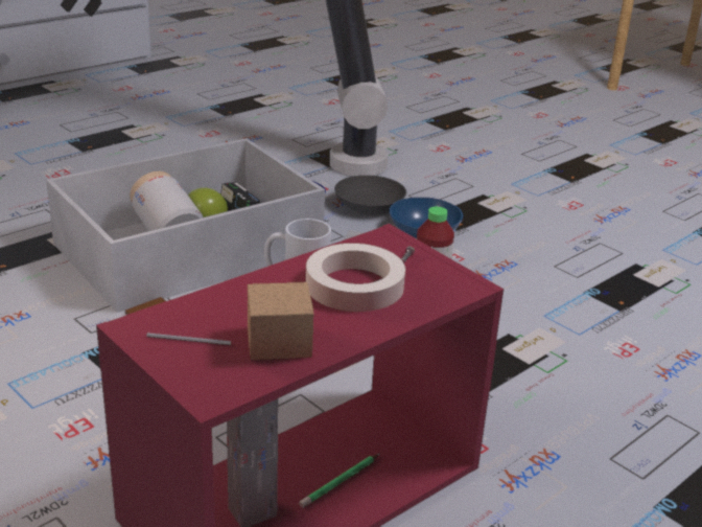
- Please determine whether the bowl at (419, 213) is closer to the camera than the box at (280, 321). Answer yes or no.
- no
- Give me the depth of the point at (450, 470). I need it in centimetres.
- 118.9 centimeters
- What's the camera depth reading for the pen at (337, 481)? I need it in centimetres.
- 115.3 centimeters
- Taking the point at (60, 518) as the closer one, how much farther is the jar at (162, 202)? I need it in centimetres.
- 49.4 centimeters
